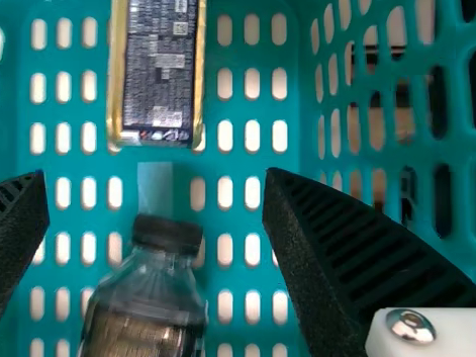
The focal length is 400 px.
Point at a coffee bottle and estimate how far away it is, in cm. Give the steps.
Location: (140, 339)
Edges: (85, 318), (202, 342)
Apparent span = sqrt((202 - 85)^2 + (342 - 318)^2) = 119 px
Real span ≈ 6.2 cm
Distance = focal length * real span / apparent span = 400 * 6.2 / 119 = 20.8 cm
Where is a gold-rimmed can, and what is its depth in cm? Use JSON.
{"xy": [159, 57], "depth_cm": 21.9}
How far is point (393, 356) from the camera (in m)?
0.063
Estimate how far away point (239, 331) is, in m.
0.260
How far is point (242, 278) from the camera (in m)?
0.258
